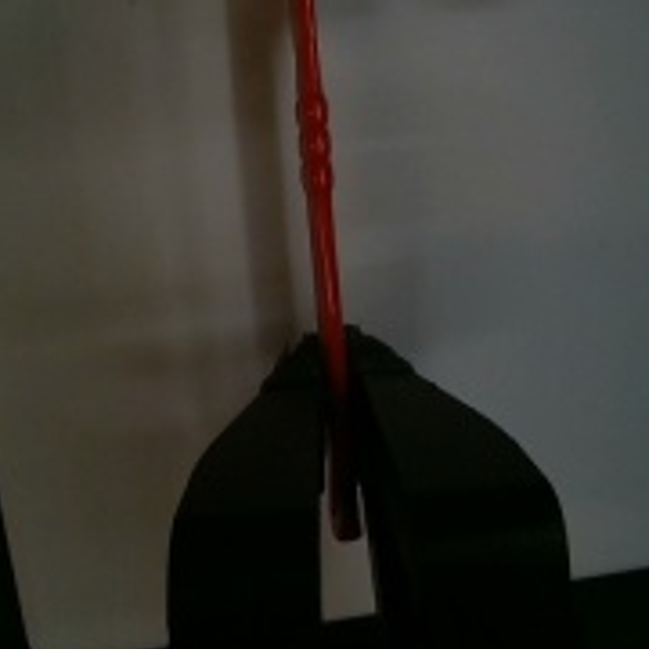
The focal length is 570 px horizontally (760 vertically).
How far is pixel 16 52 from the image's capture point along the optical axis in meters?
0.151

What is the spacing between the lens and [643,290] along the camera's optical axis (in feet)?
0.587

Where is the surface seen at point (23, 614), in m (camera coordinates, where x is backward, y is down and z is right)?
(-0.184, 0.071, -0.098)

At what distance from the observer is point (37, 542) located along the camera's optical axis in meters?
0.180

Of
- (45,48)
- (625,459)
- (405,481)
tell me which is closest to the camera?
(405,481)

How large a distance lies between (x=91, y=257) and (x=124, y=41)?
47mm

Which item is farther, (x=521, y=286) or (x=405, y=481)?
(x=521, y=286)

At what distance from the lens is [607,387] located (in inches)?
7.25

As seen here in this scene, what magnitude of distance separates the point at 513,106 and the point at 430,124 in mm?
25

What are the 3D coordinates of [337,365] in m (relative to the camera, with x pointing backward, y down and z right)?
(-0.115, 0.006, 0.003)

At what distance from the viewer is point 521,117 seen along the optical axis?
16.5 cm

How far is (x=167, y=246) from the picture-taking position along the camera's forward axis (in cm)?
16.5

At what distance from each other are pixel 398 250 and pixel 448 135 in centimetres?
2.9

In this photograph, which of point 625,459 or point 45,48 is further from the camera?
point 625,459

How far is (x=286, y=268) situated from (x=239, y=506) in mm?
94

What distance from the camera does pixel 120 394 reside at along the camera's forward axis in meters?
0.173

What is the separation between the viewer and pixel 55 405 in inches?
6.76

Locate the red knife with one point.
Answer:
[311, 117]
